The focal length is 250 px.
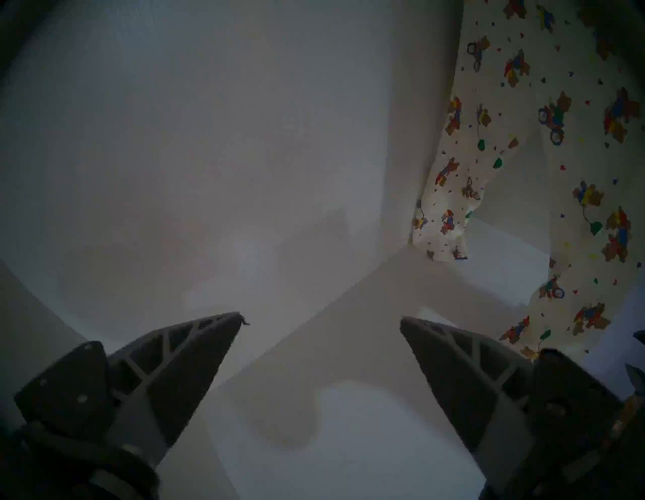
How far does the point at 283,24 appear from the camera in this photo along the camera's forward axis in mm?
269

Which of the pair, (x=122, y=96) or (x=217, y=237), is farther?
(x=217, y=237)

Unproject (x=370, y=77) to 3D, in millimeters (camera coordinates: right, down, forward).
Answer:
(84, -299, 390)

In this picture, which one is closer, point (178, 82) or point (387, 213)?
point (178, 82)

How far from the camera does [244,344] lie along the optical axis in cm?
55.1

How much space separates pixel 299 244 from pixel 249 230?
0.122 metres

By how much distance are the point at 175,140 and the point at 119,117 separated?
70 millimetres

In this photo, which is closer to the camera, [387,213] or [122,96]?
[122,96]

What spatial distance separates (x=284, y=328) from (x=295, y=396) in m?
0.160

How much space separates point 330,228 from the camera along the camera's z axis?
0.535 meters

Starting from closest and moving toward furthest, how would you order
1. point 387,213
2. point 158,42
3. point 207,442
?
1. point 158,42
2. point 207,442
3. point 387,213

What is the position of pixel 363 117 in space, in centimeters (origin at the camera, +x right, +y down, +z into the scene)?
(7.5, -24.3, 42.6)

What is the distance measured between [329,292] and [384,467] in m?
0.396

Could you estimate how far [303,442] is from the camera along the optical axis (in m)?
0.439

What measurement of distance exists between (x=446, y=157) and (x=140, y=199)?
61.9 cm

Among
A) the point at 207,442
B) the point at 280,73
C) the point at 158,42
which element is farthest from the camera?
the point at 207,442

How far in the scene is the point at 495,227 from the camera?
75.5 cm

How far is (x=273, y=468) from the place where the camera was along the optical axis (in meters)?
0.409

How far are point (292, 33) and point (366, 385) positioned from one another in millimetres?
626

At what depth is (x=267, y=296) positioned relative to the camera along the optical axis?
516mm

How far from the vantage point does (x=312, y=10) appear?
27.5 cm

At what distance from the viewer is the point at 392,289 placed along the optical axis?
661mm

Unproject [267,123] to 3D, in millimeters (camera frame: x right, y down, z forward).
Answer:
(-76, -182, 335)
